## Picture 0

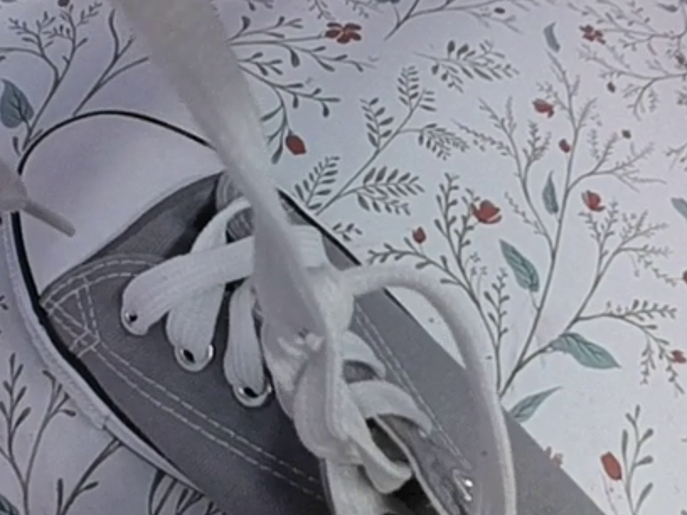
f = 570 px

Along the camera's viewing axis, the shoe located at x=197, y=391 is 124 mm out.
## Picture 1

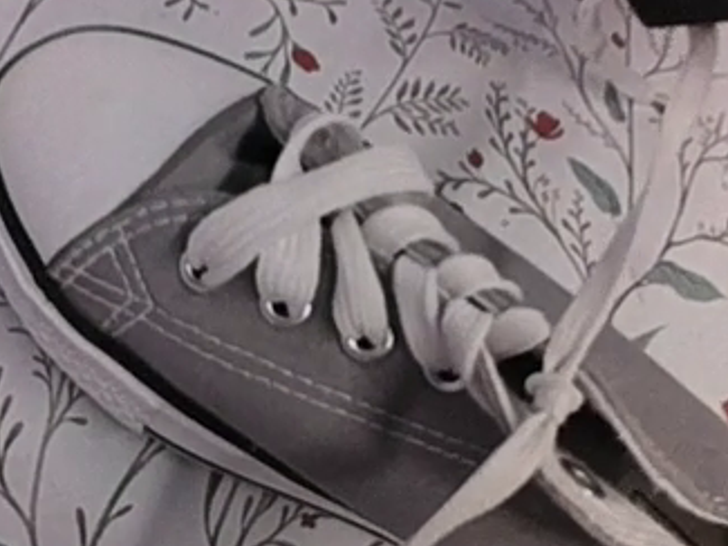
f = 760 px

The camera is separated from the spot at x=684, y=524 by 122 mm.
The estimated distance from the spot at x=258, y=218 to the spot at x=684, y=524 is 92 mm.
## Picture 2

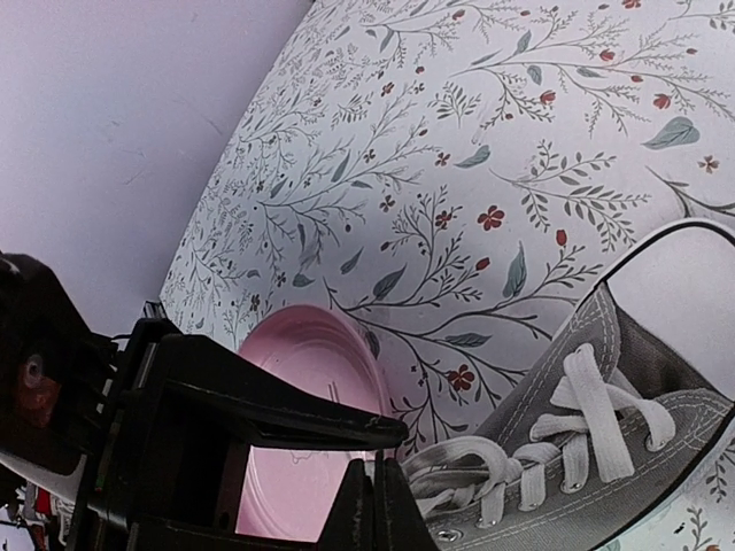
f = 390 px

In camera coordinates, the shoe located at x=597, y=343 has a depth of 122 mm.
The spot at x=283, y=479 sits 268 mm from the camera.
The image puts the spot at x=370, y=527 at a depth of 64 mm.
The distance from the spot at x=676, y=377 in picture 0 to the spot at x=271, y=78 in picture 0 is 209 mm.
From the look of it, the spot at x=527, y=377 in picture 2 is 144 mm from the camera.
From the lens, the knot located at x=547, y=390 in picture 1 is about 115 mm away.
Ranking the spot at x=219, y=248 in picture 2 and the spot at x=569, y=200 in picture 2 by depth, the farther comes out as the spot at x=219, y=248 in picture 2.
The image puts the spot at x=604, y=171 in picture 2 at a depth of 183 mm.
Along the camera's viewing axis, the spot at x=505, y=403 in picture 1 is 120 mm out.
